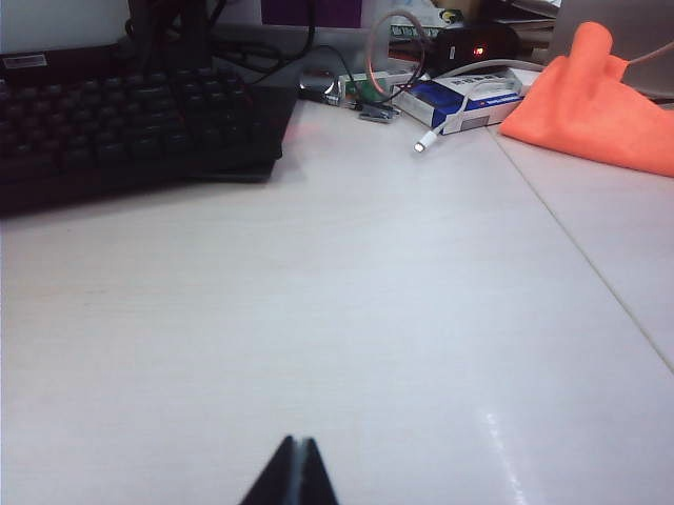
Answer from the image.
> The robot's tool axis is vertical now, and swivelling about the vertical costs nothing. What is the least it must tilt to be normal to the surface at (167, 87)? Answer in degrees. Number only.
9
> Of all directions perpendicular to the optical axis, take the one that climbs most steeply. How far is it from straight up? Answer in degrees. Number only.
38
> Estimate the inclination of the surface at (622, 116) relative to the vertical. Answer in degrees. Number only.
78
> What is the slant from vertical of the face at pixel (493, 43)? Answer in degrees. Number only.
10
